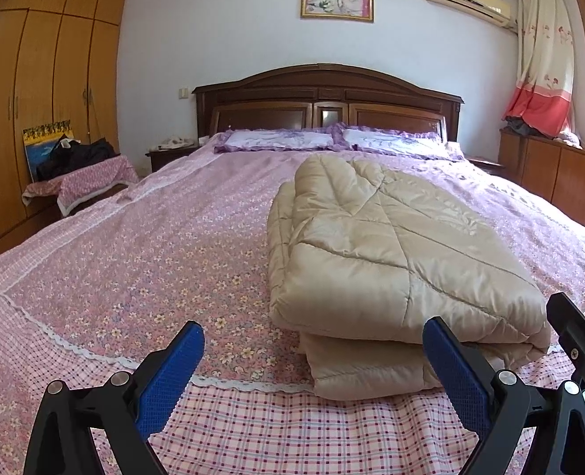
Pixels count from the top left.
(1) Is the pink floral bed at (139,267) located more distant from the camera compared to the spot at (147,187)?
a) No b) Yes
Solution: a)
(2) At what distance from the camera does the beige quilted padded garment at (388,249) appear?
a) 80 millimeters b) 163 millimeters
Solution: b)
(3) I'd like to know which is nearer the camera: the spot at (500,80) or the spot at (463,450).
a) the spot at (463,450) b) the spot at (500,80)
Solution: a)
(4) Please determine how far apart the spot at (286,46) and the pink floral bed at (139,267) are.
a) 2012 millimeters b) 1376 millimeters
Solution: a)
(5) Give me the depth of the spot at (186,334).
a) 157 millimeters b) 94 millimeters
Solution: b)
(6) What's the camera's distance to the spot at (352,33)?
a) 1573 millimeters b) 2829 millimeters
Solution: a)
